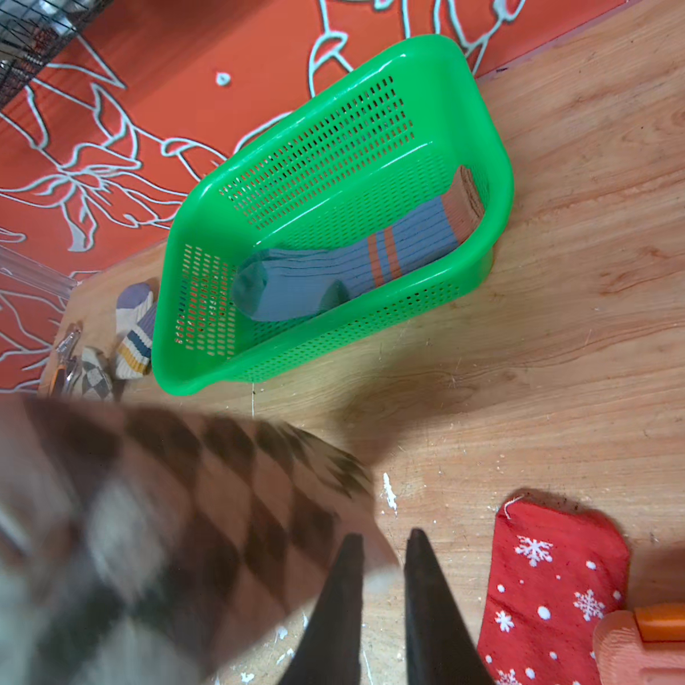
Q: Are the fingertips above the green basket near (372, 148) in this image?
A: No.
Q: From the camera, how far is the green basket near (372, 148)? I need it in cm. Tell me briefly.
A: Maybe 45.5 centimetres.
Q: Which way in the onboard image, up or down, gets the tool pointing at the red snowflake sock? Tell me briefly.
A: Looks like down.
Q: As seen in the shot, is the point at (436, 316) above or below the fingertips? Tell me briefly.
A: In the shot, the point at (436, 316) is above the fingertips.
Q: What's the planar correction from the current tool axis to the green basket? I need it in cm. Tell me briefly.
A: About 2.0 centimetres left and 6.9 centimetres up.
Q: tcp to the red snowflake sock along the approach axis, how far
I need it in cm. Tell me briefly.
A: The red snowflake sock: 9.6 centimetres.
